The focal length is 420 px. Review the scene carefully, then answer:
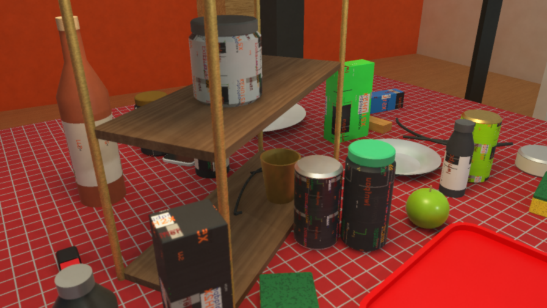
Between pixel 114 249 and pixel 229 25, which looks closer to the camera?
pixel 229 25

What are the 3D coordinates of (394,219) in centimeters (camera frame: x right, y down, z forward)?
(19.1, 10.4, 66.5)

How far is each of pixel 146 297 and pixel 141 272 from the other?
0.124ft

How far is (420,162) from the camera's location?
32.88 inches

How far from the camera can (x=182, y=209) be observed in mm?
311

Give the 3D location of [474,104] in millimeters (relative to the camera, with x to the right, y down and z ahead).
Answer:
(557, -137, 1169)

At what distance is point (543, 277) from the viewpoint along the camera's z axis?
1.767ft

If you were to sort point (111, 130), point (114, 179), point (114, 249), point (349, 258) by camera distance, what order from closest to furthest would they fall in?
point (111, 130) → point (114, 249) → point (349, 258) → point (114, 179)

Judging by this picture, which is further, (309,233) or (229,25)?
(309,233)

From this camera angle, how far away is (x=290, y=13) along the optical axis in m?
1.85

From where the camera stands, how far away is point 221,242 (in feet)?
0.98

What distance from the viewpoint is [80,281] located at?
1.170 ft

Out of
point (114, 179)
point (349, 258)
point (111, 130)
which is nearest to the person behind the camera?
point (111, 130)

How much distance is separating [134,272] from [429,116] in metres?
0.84

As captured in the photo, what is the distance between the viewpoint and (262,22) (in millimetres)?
1911

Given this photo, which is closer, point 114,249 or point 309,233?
point 114,249

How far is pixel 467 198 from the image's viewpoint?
72.0cm

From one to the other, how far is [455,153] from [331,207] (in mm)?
264

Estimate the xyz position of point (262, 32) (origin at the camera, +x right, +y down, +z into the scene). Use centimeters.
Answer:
(-5.2, -55.7, 193.6)

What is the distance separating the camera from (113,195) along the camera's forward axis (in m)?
0.71

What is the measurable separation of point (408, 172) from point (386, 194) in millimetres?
273

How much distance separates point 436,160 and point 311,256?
37.2 centimetres

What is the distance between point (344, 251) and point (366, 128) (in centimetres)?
43.4
